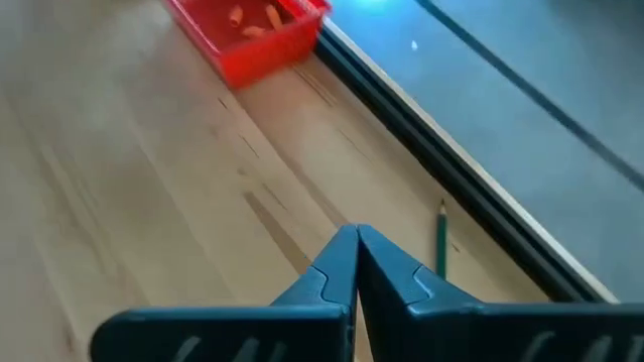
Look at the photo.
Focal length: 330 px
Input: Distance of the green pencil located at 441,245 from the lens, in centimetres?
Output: 25.3 centimetres
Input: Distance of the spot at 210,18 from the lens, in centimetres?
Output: 33.7 centimetres
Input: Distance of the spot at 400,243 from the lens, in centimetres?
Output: 25.1 centimetres
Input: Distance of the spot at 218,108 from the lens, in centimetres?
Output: 29.2 centimetres
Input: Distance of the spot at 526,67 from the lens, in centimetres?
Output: 118.6 centimetres
